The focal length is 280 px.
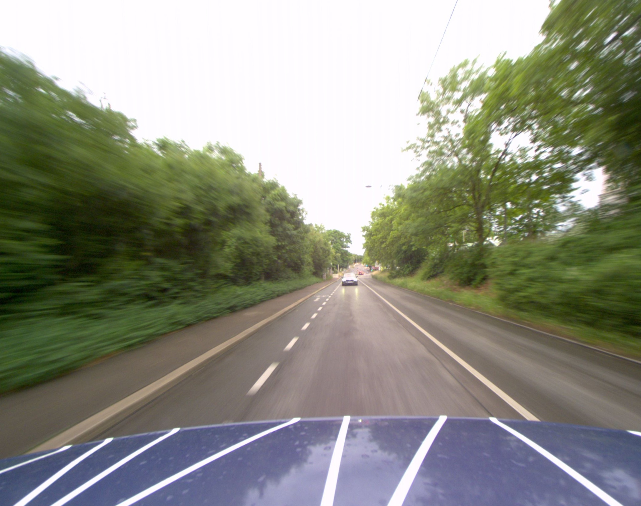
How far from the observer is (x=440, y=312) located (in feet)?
35.8

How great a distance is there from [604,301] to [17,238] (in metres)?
10.3

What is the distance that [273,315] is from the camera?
10603mm

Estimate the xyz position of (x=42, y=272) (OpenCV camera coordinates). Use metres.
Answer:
(-4.60, 0.35, 5.24)

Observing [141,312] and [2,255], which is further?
[141,312]

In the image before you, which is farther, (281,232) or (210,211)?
(281,232)

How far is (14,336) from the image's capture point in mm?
4583

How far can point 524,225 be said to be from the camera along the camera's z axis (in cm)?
3991

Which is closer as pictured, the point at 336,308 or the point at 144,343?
the point at 144,343

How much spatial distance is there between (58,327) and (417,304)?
41.2 ft

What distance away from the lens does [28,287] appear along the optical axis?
4.96 m

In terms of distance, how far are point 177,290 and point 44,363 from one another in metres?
4.64

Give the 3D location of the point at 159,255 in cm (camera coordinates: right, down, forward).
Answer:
(-496, 11, 944)

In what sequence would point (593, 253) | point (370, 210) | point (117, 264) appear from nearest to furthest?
point (117, 264) → point (593, 253) → point (370, 210)

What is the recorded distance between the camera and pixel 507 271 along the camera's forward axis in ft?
32.0

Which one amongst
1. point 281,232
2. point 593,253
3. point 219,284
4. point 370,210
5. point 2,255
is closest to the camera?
point 2,255

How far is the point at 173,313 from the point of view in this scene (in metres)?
7.30

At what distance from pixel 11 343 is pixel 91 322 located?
1288 mm

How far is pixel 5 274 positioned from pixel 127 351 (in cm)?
197

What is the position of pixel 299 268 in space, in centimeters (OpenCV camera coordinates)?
(-204, 175, 3046)

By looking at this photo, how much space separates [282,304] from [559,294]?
34.5 feet

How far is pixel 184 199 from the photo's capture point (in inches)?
251

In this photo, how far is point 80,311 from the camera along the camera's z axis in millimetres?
6512
